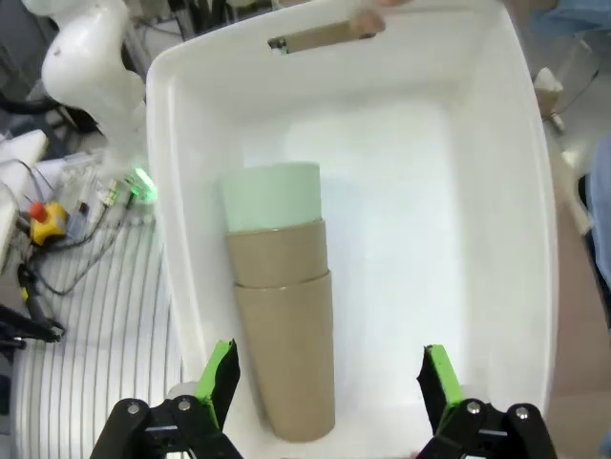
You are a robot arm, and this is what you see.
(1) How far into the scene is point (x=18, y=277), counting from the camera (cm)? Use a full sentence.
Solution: Measured from the camera, point (x=18, y=277) is 58.9 centimeters away.
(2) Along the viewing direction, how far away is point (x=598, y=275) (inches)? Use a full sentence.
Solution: Point (x=598, y=275) has a depth from the camera of 15.4 inches.
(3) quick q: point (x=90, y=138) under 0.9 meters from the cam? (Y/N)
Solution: N
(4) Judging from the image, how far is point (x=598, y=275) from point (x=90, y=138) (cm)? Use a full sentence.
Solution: Point (x=90, y=138) lies at a distance from point (x=598, y=275) of about 238.0 centimeters.
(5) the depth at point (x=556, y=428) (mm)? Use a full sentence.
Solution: The distance from the camera to point (x=556, y=428) is 308 millimeters.
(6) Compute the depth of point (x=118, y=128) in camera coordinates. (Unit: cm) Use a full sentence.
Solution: From the lens, point (x=118, y=128) is about 51.1 centimeters away.
